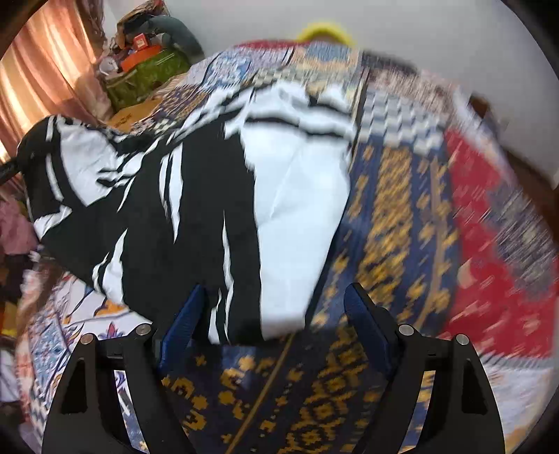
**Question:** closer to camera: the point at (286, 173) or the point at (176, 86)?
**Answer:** It looks like the point at (286, 173) is nearer.

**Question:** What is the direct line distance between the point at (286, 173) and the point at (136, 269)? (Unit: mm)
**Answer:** Looks like 127 millimetres.

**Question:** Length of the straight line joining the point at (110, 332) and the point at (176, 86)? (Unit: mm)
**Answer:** That's roughly 635 millimetres.

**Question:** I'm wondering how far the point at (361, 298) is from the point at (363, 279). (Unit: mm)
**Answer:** I get 28 millimetres.

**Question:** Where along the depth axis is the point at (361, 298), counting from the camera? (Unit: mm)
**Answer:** I'd estimate 92 millimetres.

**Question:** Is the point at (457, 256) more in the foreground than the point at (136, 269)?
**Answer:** yes

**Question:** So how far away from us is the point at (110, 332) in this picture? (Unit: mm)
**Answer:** Somewhere near 106 millimetres.

